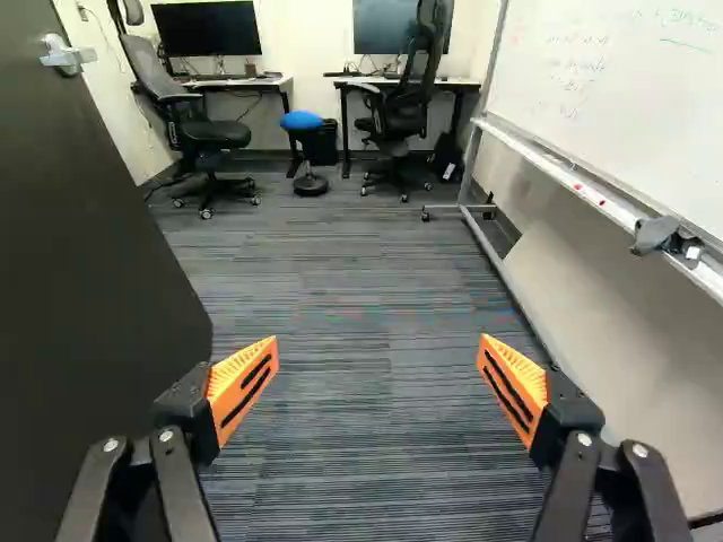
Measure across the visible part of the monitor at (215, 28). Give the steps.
Actual span ~ 80.3 cm
Opposite edges: (159, 30), (257, 27)
Span in pixels = sqrt((257 - 159)**2 + (30 - 27)**2) = 98 px
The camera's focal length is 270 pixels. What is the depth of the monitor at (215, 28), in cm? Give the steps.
Depth = focal length * actual span / span in pixels = 270 * 80.3 / 98 = 221.2 cm
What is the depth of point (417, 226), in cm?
194.9
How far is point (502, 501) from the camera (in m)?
0.771
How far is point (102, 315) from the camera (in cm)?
49.3
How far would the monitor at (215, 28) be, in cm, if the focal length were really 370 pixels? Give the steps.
Depth = focal length * actual span / span in pixels = 370 * 80.3 / 98 = 303.2 cm
